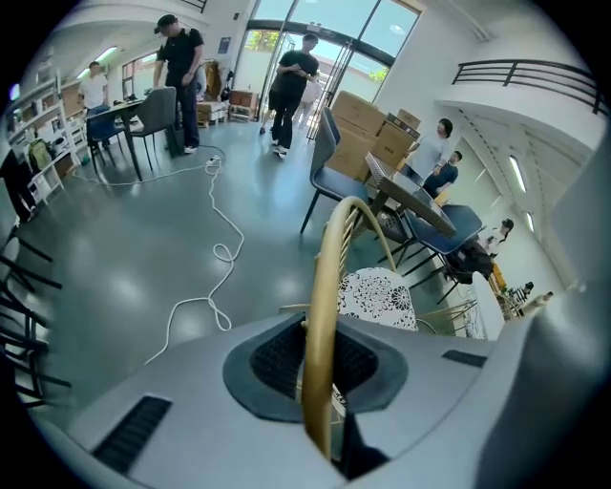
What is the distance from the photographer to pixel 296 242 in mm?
1076

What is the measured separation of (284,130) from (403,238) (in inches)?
84.25

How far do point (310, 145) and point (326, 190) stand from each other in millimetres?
2641

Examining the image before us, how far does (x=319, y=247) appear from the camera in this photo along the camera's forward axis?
1.122m

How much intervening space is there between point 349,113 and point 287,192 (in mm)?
1636

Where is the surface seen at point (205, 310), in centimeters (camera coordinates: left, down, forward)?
(51.4, 34.1, 60.7)

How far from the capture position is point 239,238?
92.9cm

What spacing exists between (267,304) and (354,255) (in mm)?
806

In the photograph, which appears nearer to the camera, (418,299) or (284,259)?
(284,259)

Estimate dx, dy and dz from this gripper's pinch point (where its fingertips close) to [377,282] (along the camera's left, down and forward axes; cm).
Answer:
(-20.1, 6.1, 28.9)

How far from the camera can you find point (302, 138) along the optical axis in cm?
299.3

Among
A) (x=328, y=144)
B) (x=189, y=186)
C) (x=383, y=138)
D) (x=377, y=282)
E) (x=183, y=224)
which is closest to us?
(x=377, y=282)

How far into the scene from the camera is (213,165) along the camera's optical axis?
1.320 meters

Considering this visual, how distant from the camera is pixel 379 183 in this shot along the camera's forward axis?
2.089 feet

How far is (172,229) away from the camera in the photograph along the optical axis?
782mm

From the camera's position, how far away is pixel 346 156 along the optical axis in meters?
1.961

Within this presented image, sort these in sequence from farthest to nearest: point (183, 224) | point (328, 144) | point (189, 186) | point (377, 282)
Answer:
point (189, 186) > point (183, 224) > point (328, 144) > point (377, 282)

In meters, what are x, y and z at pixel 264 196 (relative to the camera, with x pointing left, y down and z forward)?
(0.392, -0.439, 1.274)

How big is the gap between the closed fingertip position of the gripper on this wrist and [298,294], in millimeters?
772

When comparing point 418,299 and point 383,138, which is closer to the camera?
point 418,299

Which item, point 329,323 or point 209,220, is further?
point 209,220

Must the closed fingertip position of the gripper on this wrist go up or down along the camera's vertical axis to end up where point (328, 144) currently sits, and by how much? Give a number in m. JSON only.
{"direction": "up", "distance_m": 0.539}

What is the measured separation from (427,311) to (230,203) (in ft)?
6.641

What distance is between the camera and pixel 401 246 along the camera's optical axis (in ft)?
3.405

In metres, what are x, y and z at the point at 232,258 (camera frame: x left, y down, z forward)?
(0.458, 0.090, 0.826)

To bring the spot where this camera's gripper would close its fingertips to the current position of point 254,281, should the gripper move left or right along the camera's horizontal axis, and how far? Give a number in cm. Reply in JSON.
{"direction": "left", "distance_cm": 31.3}

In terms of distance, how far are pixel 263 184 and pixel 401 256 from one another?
1.424 m
